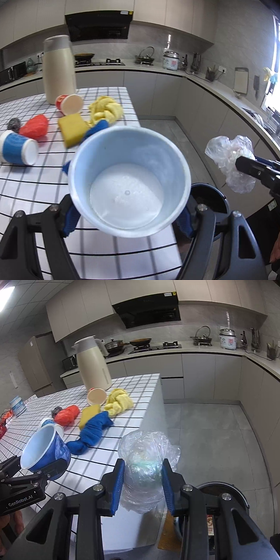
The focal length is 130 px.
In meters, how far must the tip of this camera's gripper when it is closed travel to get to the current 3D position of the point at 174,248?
0.123

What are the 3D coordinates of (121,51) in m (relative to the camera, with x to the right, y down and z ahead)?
(-0.258, -1.413, 1.713)

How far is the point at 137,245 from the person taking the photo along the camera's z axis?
13.0cm

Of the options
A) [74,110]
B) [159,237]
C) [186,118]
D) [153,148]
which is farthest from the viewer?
[186,118]

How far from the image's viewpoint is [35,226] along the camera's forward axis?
0.048 metres

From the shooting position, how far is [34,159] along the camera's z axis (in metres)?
0.201

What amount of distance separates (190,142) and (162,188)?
176.2 centimetres

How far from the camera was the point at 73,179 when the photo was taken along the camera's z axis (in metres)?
0.068

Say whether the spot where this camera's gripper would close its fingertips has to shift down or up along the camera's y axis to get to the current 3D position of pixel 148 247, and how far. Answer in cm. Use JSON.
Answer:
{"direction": "down", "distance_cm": 9.8}

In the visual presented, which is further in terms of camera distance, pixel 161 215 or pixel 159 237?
pixel 159 237

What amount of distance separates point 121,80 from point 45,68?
133.5cm

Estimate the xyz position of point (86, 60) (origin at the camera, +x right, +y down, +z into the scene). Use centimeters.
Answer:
(-70.9, -113.2, 147.7)

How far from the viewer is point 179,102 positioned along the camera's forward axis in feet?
6.167

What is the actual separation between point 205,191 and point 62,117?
22.37 inches

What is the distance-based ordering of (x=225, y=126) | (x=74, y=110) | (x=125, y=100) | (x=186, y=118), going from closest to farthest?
(x=74, y=110)
(x=125, y=100)
(x=225, y=126)
(x=186, y=118)

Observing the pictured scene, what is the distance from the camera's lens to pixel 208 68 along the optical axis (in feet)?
5.379

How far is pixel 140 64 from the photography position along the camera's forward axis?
169.0 cm

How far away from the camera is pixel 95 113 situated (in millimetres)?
319

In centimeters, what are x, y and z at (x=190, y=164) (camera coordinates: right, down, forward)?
(59.7, 27.2, 143.6)

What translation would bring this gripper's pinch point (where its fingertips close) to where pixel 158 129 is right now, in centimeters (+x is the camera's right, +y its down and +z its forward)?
(28.4, -19.1, 173.9)

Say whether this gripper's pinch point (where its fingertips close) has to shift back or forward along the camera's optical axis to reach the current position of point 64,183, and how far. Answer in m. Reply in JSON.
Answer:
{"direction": "forward", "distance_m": 0.057}

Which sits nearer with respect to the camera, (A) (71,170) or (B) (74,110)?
(A) (71,170)

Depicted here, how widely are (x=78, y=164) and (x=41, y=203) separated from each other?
0.157m

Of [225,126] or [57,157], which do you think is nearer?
[57,157]

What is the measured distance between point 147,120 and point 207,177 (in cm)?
120.0

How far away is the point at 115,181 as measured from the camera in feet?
0.357

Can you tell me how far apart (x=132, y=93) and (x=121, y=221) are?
175.2 cm
